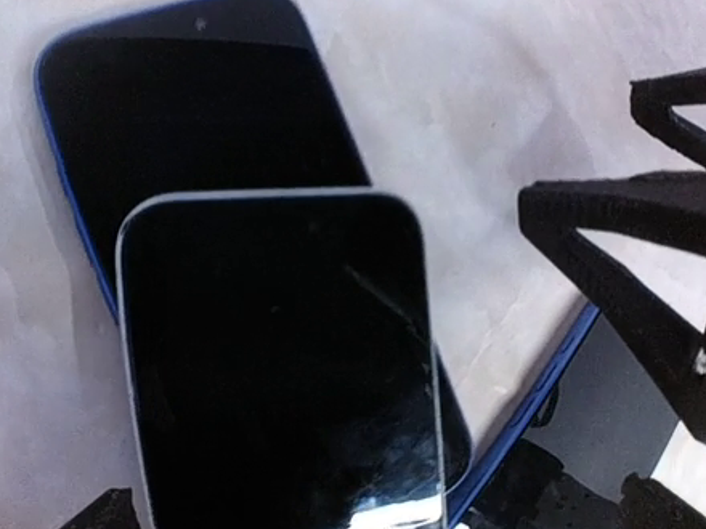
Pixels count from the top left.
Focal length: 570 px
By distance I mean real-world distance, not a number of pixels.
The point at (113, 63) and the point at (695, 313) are 24.9 cm apart.
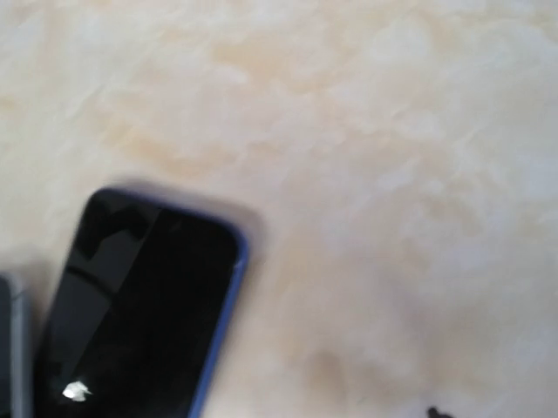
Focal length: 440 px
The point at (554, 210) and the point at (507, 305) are 3.7 cm apart.
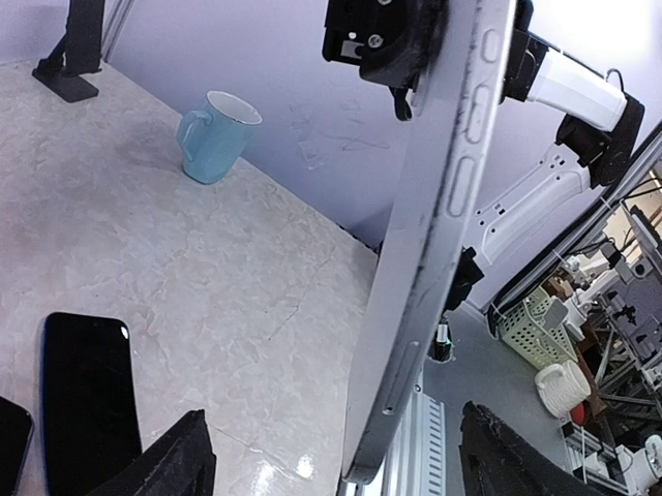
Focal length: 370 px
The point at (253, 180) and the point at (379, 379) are 52.6 cm apart.
